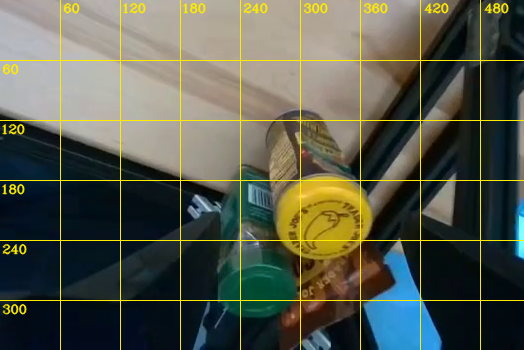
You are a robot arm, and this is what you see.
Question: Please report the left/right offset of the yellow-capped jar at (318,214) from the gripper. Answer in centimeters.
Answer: To be in line with the yellow-capped jar at (318,214), the fingertips should slide 0.5 cm right.

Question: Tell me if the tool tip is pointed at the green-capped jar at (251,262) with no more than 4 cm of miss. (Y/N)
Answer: N.

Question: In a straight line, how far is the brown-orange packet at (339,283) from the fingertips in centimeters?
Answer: Distance from the claw tips to the brown-orange packet at (339,283) is estimated at 9.7 cm.

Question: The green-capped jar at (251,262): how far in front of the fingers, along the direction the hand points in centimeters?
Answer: The forward distance from the fingertips along the gripper's axis to the green-capped jar at (251,262) is 5.1 cm.

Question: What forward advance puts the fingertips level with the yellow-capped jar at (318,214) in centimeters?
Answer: Counting only the direction the gripper points, the yellow-capped jar at (318,214) is ahead of the jaw tips by 4.8 cm.

